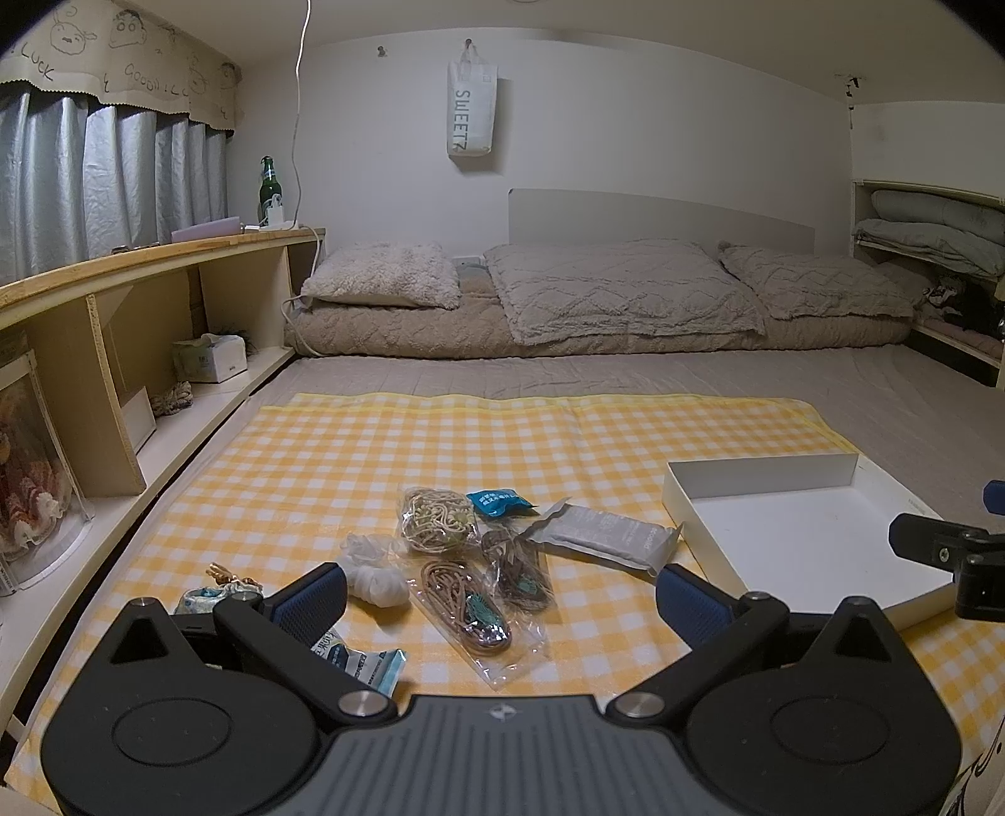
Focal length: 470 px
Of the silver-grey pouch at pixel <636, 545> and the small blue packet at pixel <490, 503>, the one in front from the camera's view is the silver-grey pouch.
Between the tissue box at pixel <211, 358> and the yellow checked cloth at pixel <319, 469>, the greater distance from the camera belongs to the tissue box.
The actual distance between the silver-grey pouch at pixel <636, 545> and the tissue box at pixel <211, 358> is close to 833 millimetres.
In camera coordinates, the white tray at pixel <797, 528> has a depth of 451 millimetres.
